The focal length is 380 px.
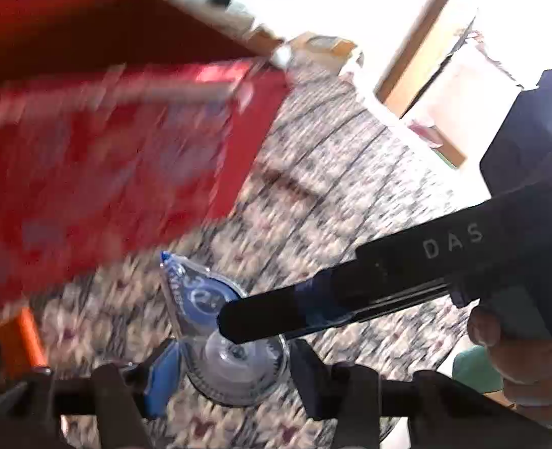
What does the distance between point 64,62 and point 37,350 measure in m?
0.26

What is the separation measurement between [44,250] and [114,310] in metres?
0.06

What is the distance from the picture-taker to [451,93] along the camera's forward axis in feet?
7.47

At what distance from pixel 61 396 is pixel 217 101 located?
0.516 feet

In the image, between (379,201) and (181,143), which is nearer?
(181,143)

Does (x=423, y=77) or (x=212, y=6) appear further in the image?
(x=423, y=77)

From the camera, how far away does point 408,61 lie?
1523mm

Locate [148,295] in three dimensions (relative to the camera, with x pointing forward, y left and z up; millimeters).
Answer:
(227, 81, -45)

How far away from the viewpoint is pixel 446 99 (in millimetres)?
2310

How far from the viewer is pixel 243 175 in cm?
27.5

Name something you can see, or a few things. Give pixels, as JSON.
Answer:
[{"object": "correction tape dispenser", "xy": [235, 371]}]

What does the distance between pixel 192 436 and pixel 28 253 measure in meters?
0.13

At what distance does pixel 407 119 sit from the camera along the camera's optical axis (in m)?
2.18

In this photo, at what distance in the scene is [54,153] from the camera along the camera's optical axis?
137 mm

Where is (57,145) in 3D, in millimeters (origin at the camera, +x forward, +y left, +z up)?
(135, 89, 35)

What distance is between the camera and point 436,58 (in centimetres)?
161.9

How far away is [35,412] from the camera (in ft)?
0.20

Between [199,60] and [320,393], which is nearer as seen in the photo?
[320,393]
